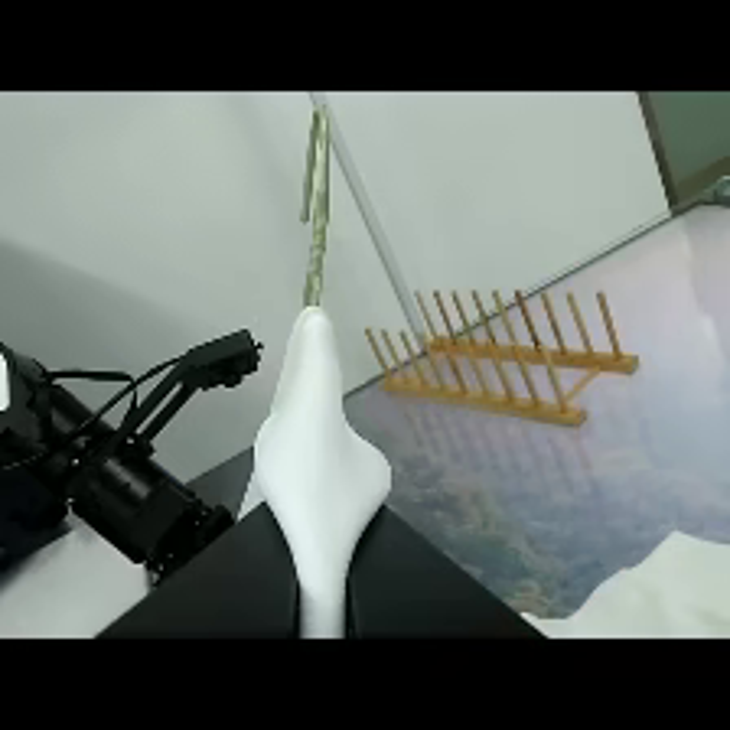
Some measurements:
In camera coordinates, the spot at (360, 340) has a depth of 4.6 feet.
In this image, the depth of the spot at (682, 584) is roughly 1.9 feet.
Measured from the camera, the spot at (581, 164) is 4.5 feet away.
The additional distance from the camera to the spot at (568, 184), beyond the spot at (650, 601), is 2.6 feet.
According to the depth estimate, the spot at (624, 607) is 2.0 feet from the camera.
